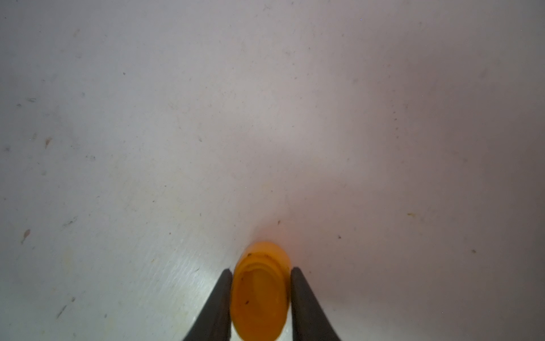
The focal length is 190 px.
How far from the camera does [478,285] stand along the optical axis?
0.102m

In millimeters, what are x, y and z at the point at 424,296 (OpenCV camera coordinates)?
(88, 64, 104)

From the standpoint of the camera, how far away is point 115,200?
0.126 meters

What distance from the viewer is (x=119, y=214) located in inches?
4.94

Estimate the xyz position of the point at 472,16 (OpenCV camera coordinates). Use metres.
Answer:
(0.126, -0.086, 0.115)

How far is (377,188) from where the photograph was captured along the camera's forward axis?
111mm

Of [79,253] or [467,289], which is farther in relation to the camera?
[79,253]

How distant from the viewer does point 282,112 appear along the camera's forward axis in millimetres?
120

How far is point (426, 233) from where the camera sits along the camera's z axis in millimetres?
107

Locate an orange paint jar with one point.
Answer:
(259,292)

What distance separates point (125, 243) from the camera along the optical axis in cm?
12.3

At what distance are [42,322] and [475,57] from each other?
0.314 m

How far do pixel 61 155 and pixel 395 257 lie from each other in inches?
8.89

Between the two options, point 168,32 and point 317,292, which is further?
point 168,32

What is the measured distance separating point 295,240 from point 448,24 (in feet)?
0.506

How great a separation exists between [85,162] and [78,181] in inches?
0.51

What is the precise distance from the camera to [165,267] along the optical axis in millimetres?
120
